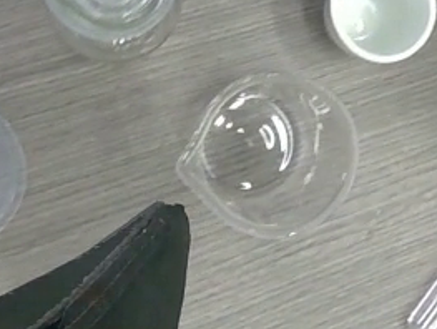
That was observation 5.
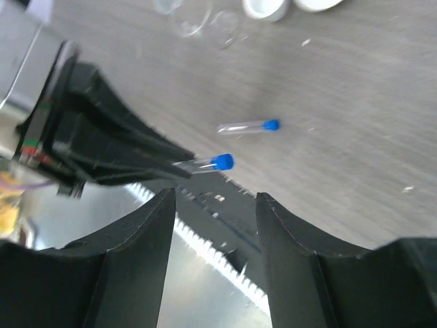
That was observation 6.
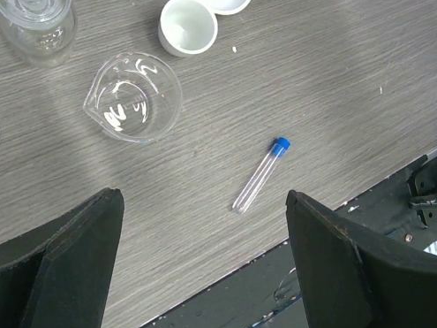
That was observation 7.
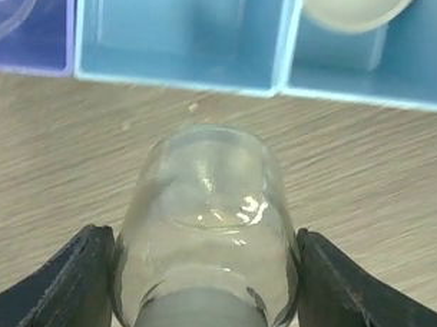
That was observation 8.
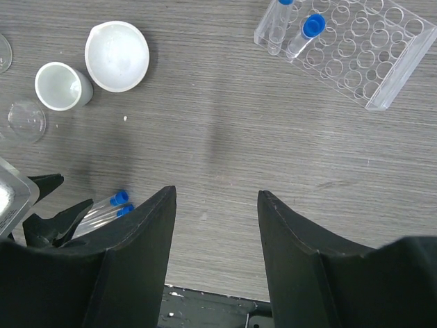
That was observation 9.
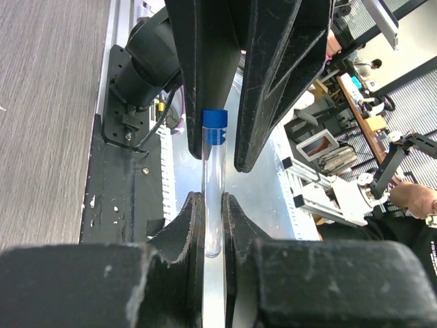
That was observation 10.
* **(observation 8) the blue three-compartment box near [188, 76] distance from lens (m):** 0.21
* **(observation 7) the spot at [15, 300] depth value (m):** 0.07
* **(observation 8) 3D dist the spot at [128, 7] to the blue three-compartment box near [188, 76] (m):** 0.07
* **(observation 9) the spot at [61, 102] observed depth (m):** 0.27
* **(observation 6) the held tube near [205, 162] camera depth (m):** 0.22
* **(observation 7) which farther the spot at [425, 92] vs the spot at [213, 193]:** spot at [425, 92]
